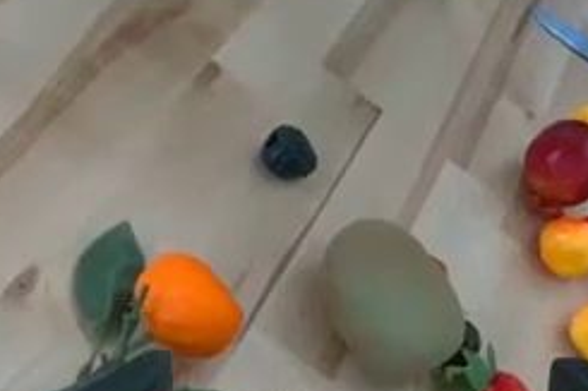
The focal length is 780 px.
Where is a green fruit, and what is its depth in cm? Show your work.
Pixel: (392, 303)
Endpoints: (341, 233), (434, 365)
Size in pixels = √((434 − 341)² + (365 − 233)²) = 161 px
True size ≈ 6.8 cm
Distance from the camera = focal length × true size / size in pixels = 780 × 6.8 / 161 = 32.9 cm
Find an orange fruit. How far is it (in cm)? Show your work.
Pixel: (195, 315)
Endpoints: (149, 267), (223, 349)
Size in pixels = √((223 − 149)² + (349 − 267)²) = 110 px
True size ≈ 4.1 cm
Distance from the camera = focal length × true size / size in pixels = 780 × 4.1 / 110 = 29.1 cm
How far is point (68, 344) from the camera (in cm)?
29.7
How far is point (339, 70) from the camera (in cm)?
42.1
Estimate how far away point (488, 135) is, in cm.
44.7
